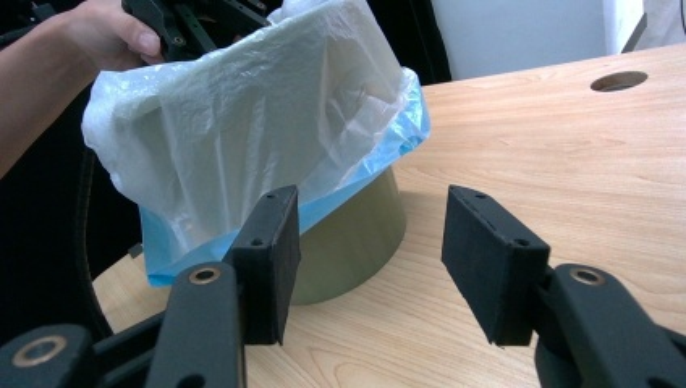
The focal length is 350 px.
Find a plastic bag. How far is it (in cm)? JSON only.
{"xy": [293, 109], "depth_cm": 20.2}
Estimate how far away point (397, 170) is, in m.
0.425
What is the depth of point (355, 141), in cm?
22.4
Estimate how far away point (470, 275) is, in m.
0.087
